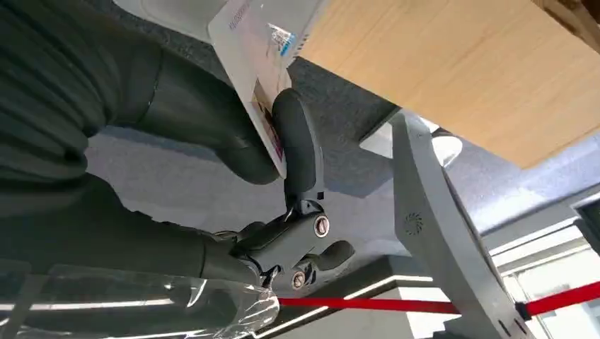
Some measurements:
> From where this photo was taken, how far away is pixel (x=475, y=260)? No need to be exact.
The camera sees pixel (x=475, y=260) at a depth of 1.17 meters.
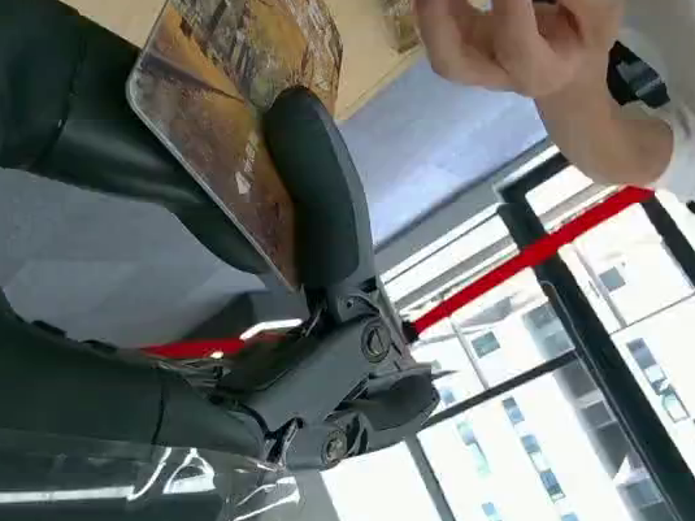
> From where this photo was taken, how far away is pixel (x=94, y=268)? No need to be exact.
The camera sees pixel (x=94, y=268) at a depth of 2.46 meters.
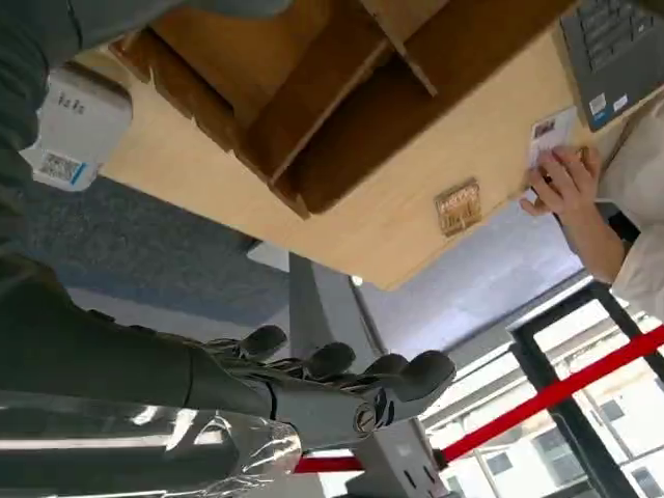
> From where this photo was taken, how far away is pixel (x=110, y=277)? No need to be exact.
The camera sees pixel (x=110, y=277) at a depth of 1.70 meters.
